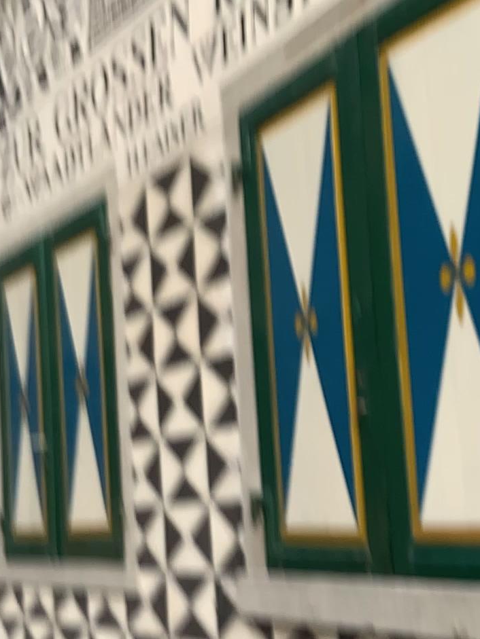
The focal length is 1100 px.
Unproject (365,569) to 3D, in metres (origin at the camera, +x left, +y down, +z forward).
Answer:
(-0.36, 0.73, 3.15)

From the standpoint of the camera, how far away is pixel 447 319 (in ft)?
9.27

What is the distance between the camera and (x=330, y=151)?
10.9 ft

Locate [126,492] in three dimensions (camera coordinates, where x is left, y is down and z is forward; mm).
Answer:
(471, 719, 4578)

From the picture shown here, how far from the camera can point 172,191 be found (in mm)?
4304

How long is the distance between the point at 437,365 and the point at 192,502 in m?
1.52

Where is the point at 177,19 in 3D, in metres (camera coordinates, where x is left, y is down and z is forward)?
(0.24, -1.15, 4.34)

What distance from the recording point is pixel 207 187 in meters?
4.05

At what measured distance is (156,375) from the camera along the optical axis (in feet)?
14.2

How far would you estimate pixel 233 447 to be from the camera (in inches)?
153

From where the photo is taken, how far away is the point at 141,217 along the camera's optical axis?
455 centimetres

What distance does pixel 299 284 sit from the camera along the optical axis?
3509mm

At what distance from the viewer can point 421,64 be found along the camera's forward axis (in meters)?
2.97
